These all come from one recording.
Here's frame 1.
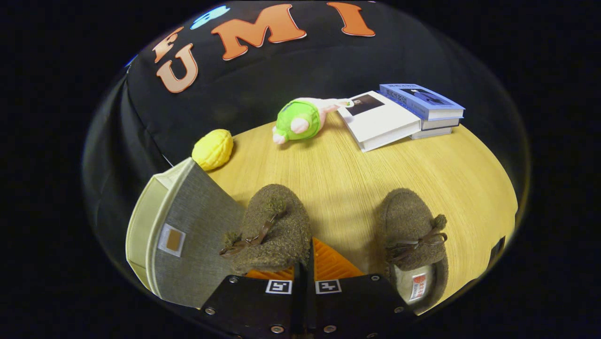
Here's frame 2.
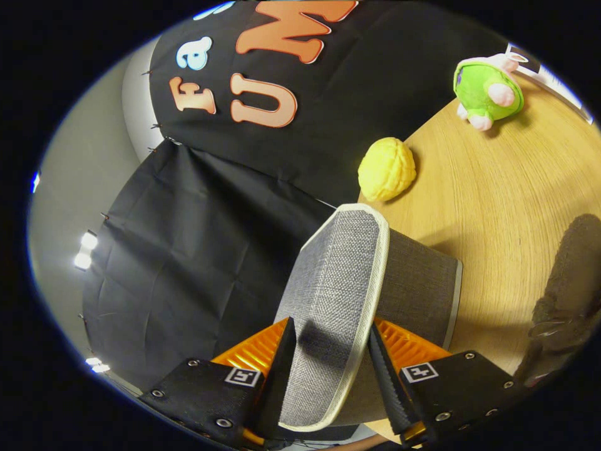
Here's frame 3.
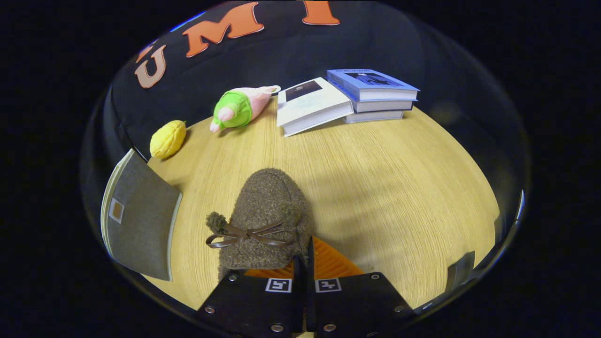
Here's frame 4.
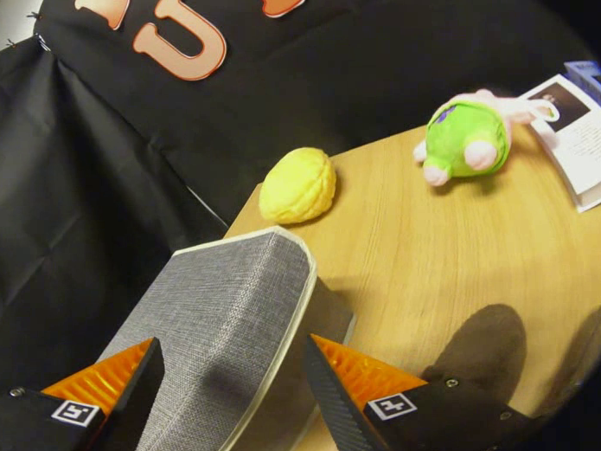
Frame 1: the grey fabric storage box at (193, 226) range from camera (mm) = 138
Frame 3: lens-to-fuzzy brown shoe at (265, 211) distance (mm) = 129
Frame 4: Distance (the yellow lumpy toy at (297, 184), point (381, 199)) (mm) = 145
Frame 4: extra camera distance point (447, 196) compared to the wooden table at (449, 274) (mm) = 84
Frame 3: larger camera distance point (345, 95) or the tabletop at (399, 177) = point (345, 95)
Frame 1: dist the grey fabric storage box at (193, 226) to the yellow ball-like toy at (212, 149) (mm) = 346
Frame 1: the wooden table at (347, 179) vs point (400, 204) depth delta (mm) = 128
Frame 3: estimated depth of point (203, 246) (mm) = 183
